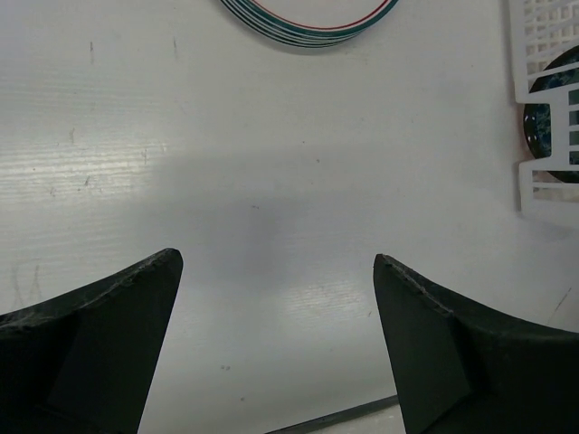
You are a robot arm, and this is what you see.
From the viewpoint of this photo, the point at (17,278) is 27.7 cm away.
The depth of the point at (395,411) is 41.7 cm.
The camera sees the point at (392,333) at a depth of 12.2 cm.
